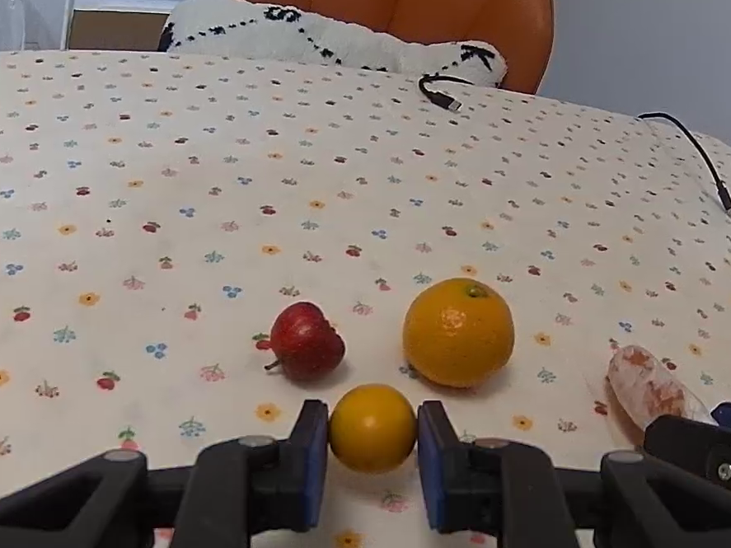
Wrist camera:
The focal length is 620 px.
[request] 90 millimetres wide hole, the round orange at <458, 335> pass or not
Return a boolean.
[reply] True
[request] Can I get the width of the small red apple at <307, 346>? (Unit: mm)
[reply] Roughly 25 millimetres.
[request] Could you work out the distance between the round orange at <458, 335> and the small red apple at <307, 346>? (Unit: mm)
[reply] Roughly 50 millimetres.
